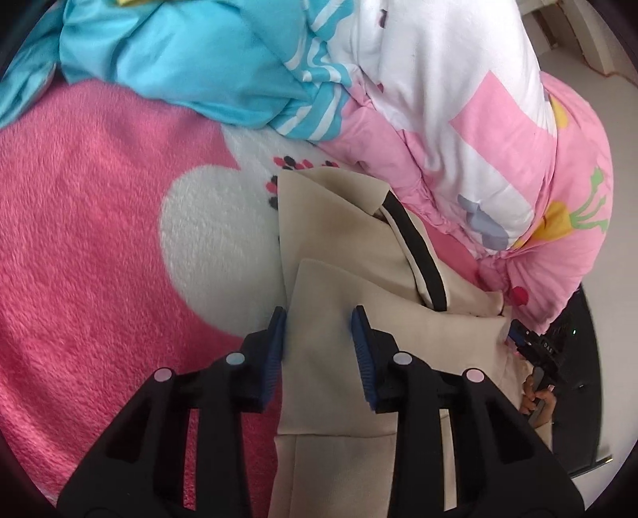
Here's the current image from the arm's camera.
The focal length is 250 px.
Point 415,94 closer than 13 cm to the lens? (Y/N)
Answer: N
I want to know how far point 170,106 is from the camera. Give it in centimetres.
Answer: Seen from the camera, point 170,106 lies at a depth of 12.8 cm.
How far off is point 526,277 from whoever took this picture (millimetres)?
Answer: The estimated depth of point 526,277 from the camera is 400 mm.
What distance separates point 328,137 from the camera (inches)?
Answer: From the viewpoint of this photo, point 328,137 is 8.5 in away.
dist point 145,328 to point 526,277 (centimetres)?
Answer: The segment joining point 145,328 and point 526,277 has a length of 60.6 cm.
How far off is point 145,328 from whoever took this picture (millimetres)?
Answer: Seen from the camera, point 145,328 lies at a depth of 82 mm.
